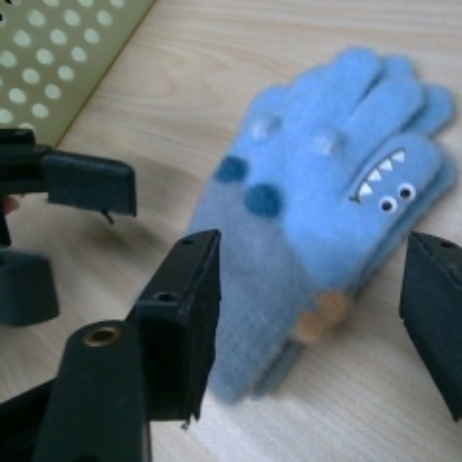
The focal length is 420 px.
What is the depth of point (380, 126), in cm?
15.3
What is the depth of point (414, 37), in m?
0.17
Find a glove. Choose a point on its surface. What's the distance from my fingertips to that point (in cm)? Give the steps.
Where the fingertips would meet: at (303, 255), depth: about 11.2 cm
Glove: at (335, 170), depth: about 15.1 cm
Ahead = object depth - fingertip depth = 15.1 - 11.2 = 3.9 cm
Right of the fingertips: about 1.5 cm
Down from the fingertips: about -2.8 cm
Straight-line distance = sqrt(ahead^2 + right^2 + down^2) = sqrt(3.9^2 + 1.5^2 + (-2.8)^2) = 5.0 cm
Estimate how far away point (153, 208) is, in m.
0.21
